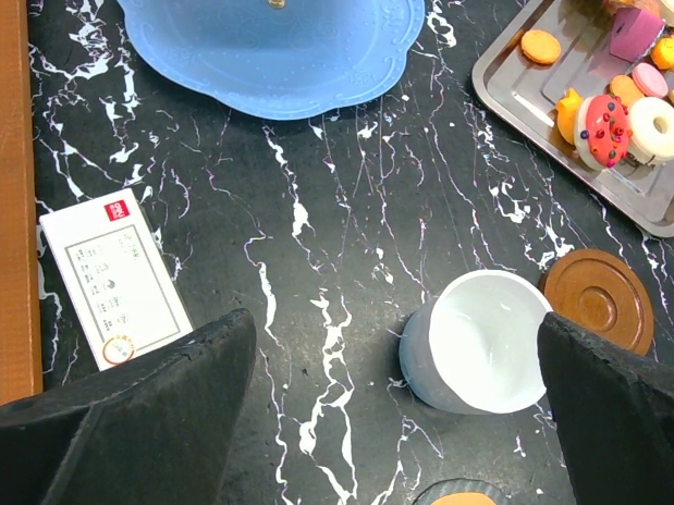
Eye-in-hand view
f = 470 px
Identify which of the white donut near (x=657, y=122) and the white box near (x=121, y=288) is closer to the gripper's fingertips.
=> the white box
With a reach of 0.1 meters from the fingertips, would the gripper be unable to touch the white mug without moving the arm?
=> yes
